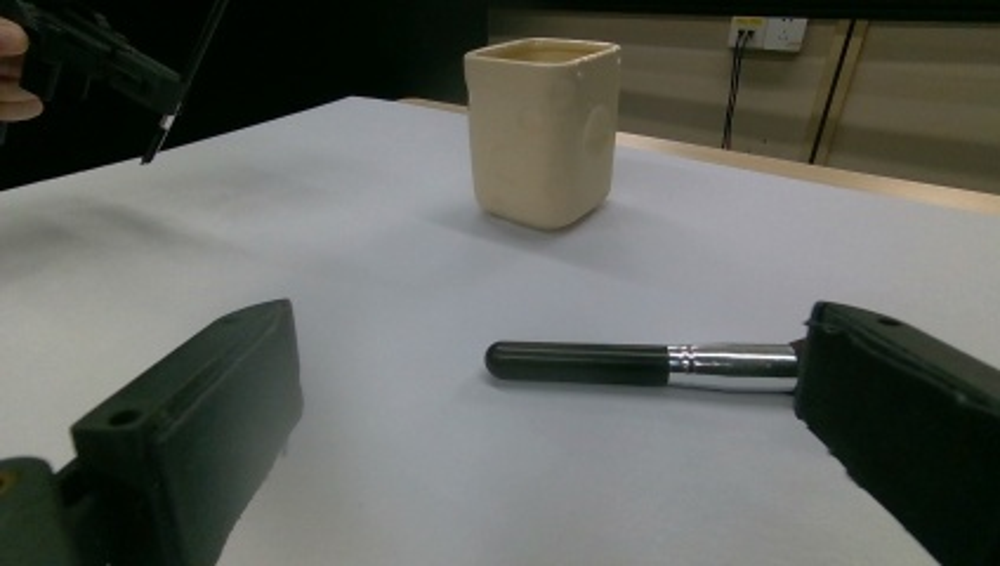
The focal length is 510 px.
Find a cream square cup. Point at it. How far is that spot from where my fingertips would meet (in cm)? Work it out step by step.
Where the fingertips would meet: pixel (539, 321), depth ≈ 11.2 cm
Cream square cup: pixel (538, 81), depth ≈ 29.0 cm
Forward = object depth - fingertip depth = 29.0 - 11.2 = 17.8 cm
Right of the fingertips ≈ 1.4 cm
Down from the fingertips ≈ -12.3 cm
Total distance = √(forward² + right² + down²) = √(17.8² + 1.4² + (-12.3)²) = 21.7 cm
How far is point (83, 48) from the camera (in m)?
0.30
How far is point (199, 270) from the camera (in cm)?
32.9
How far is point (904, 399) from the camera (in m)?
0.07
